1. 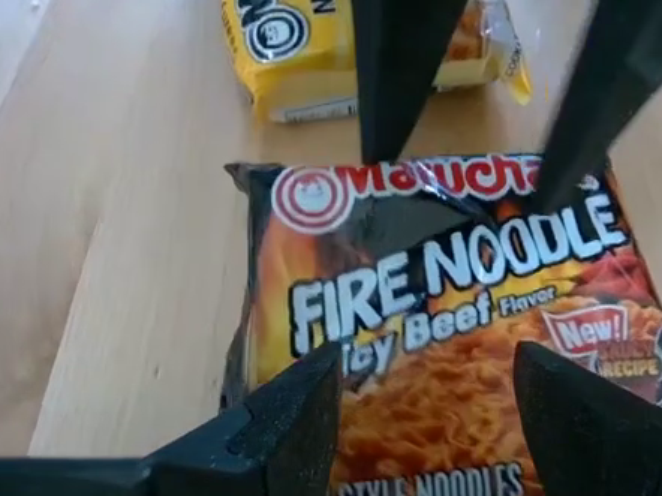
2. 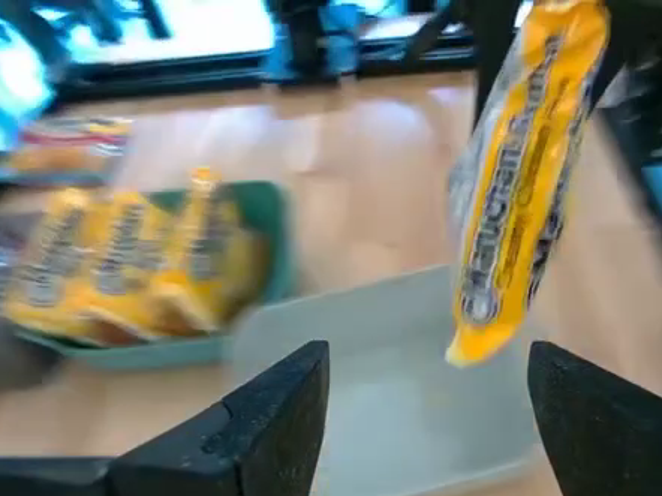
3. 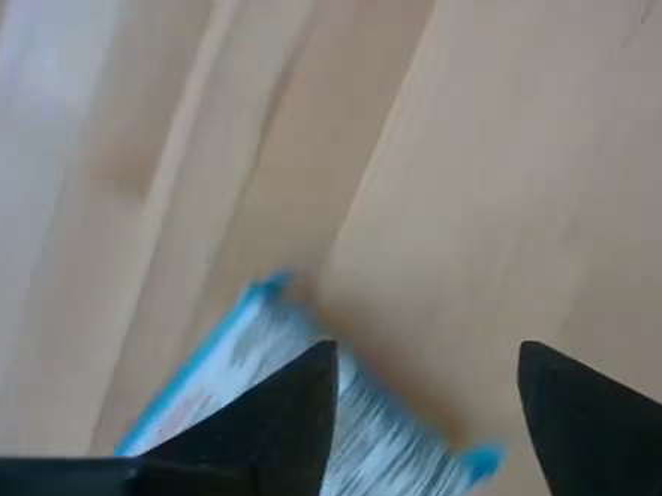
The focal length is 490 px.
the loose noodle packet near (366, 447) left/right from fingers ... Left 1.6 cm
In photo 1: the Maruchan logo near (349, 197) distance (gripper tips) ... 5.9 cm
